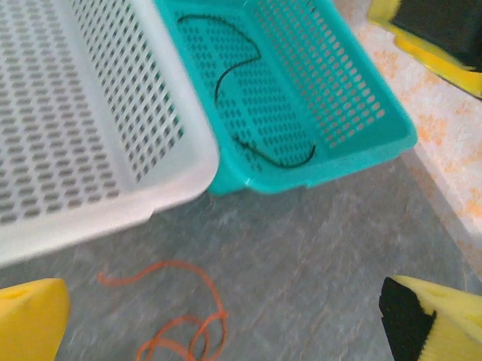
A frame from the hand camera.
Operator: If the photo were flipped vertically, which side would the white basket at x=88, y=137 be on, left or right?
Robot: left
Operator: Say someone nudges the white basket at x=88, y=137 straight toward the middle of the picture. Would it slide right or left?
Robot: right
